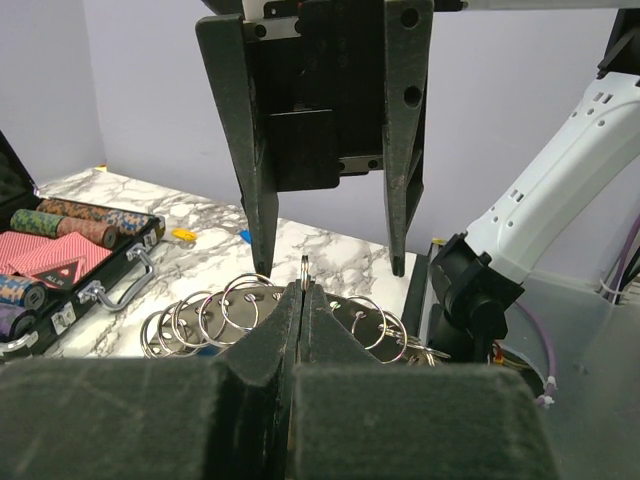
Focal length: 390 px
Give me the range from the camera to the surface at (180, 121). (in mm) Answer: 783 millimetres
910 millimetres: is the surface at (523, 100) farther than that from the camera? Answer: Nope
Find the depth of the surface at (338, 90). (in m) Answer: 0.196 metres
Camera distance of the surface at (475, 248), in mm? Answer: 391 millimetres
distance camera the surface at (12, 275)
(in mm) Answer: 438 millimetres
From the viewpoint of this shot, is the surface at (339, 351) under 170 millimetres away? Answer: Yep
